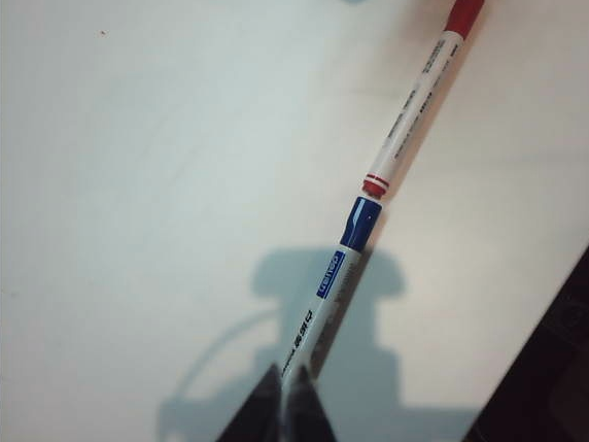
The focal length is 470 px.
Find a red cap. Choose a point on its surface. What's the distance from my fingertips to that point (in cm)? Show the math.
Where the fingertips would meet: pixel (287, 383), depth ≈ 9.5 cm
Red cap: pixel (470, 1), depth ≈ 29.3 cm
Forward = object depth - fingertip depth = 29.3 - 9.5 = 19.8 cm
Right of the fingertips ≈ 9.5 cm
Down from the fingertips ≈ -15.9 cm
Total distance = √(forward² + right² + down²) = √(19.8² + 9.5² + (-15.9)²) = 27.1 cm
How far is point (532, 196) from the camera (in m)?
0.28
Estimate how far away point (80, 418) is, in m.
0.29
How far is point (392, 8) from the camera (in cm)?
31.5
